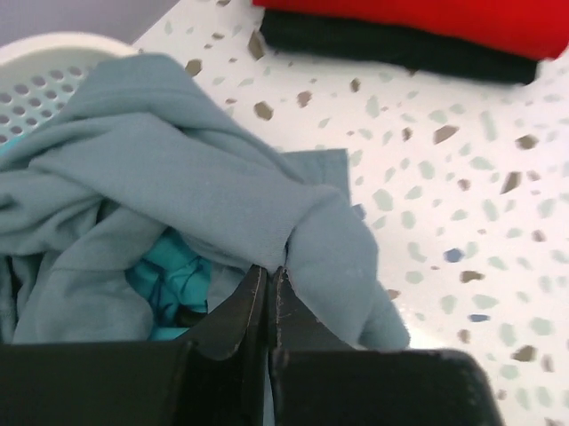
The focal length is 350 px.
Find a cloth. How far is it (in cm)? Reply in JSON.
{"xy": [350, 39], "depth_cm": 29.3}
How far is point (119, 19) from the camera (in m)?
0.309
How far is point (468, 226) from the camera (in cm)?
29.7
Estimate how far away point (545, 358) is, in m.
0.277
